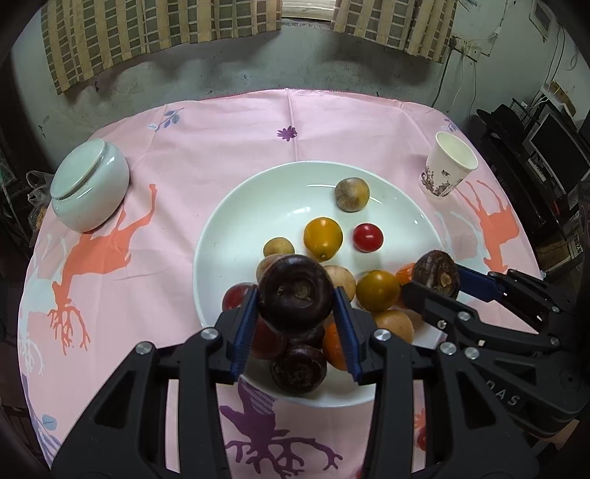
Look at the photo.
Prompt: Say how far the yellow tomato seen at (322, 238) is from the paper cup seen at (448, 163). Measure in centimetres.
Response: 19.5 centimetres

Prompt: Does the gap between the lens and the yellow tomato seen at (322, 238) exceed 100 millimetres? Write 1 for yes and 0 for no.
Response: 1

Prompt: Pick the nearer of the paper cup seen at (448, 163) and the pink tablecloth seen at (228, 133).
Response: the paper cup

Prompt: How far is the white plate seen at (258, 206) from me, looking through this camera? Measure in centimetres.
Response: 24.5 centimetres

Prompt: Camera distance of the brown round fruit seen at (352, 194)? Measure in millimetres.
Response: 243 millimetres

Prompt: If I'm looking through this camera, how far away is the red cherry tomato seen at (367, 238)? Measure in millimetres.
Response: 220 millimetres

